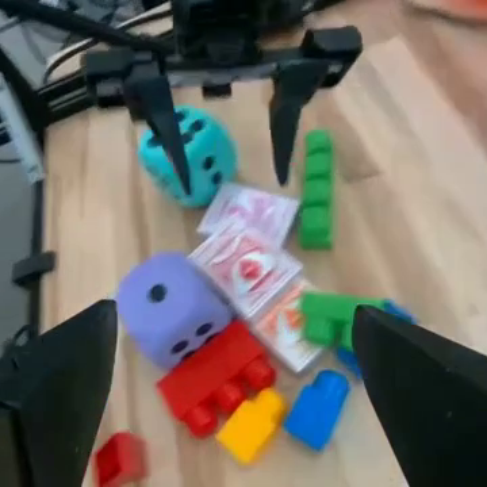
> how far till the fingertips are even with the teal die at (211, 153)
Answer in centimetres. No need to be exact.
The approach-axis offset between the TCP and the teal die at (211, 153) is 37 cm.
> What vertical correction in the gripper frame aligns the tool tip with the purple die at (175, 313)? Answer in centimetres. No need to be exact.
The gripper's vertical error to the purple die at (175, 313), expressed in its own frame, is 12 cm down.
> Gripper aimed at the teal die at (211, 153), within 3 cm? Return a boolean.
True
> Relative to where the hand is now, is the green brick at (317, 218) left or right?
To line up with the green brick at (317, 218), the gripper must shift right.
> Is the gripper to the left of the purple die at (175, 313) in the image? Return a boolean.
False
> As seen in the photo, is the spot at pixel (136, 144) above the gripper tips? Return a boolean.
True.
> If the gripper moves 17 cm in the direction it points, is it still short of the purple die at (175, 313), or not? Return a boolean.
True
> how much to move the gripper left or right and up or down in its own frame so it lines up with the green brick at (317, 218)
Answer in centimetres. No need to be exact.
To line the gripper up with the green brick at (317, 218) in its own frame, it should move 10 cm right and 6 cm down.
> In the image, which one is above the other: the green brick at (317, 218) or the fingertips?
In the image, the green brick at (317, 218) is above the fingertips.
